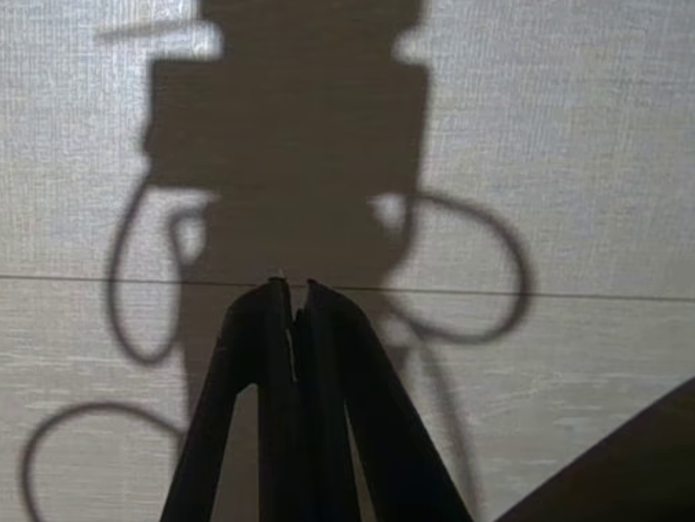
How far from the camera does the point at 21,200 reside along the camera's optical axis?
41.9cm

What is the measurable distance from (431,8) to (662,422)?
24.8cm

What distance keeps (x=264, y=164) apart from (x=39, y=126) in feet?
0.35

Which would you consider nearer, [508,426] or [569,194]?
[569,194]

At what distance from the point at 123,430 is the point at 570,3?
298mm

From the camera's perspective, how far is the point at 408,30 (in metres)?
0.42

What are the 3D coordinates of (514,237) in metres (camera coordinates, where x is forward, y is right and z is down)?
(0.457, 0.079, -0.010)

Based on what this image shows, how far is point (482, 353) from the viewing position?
472mm

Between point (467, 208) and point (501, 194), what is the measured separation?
17 mm

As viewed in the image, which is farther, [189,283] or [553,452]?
[553,452]

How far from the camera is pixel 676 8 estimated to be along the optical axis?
435 mm

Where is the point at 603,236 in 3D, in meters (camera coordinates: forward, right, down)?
(0.462, 0.122, -0.010)

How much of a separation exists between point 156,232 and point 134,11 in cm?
10.1

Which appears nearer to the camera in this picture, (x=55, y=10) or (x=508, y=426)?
(x=55, y=10)

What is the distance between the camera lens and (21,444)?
1.487ft

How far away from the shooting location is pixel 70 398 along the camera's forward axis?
450 millimetres

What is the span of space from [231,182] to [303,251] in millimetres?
49

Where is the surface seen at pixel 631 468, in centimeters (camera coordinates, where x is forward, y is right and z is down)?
(50.1, 15.1, 11.4)

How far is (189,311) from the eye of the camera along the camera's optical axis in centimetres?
44.5

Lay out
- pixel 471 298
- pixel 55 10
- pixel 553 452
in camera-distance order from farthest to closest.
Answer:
pixel 553 452 → pixel 471 298 → pixel 55 10

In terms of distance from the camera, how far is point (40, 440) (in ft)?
1.49

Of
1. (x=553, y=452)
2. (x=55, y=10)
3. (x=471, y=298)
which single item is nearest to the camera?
(x=55, y=10)

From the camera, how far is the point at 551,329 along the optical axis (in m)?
0.47
